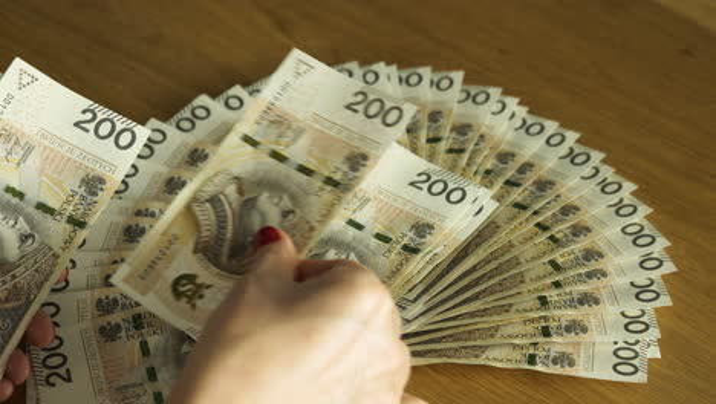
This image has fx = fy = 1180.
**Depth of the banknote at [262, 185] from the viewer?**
Maybe 54.6 centimeters.

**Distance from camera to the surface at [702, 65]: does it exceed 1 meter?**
No

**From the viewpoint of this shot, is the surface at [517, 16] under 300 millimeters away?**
No

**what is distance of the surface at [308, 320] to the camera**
It's about 42.1 centimeters away.

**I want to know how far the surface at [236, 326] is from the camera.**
Its depth is about 42.2 centimeters.

